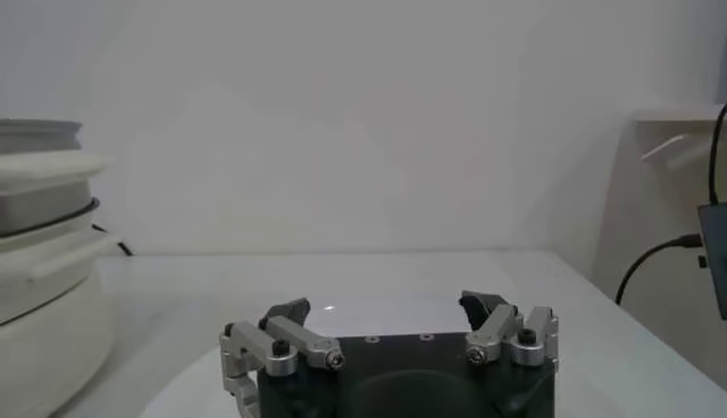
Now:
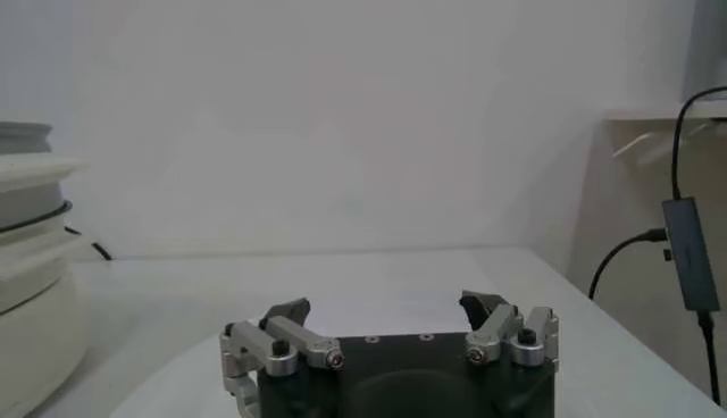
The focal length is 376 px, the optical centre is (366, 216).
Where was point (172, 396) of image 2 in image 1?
[194, 397]
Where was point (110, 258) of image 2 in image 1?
[132, 255]
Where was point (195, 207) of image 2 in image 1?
[215, 206]
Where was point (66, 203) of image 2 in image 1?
[94, 201]
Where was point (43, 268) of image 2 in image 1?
[70, 266]
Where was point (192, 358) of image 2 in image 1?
[213, 358]
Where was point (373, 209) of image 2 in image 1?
[392, 210]
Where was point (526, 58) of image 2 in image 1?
[552, 57]
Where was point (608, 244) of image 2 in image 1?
[634, 249]
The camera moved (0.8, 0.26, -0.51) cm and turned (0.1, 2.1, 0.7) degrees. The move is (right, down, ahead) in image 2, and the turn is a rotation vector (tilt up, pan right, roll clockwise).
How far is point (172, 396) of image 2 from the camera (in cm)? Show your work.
Same point in image 1: (194, 397)
Lens distortion: small
Without the rotation = (194, 397) rotated by (-0.1, -2.1, -0.7) degrees = (179, 403)
Disparity in x = 179 - 172 = 7 px, too small to triangulate
Depth by eye ≈ 27.8 cm
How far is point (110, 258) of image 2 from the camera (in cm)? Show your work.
Same point in image 1: (132, 255)
Lens distortion: small
Without the rotation = (132, 255) rotated by (-0.1, -2.1, -0.7) degrees = (113, 260)
Disparity in x = 113 - 110 = 3 px, too small to triangulate
Depth by eye ≈ 65.9 cm
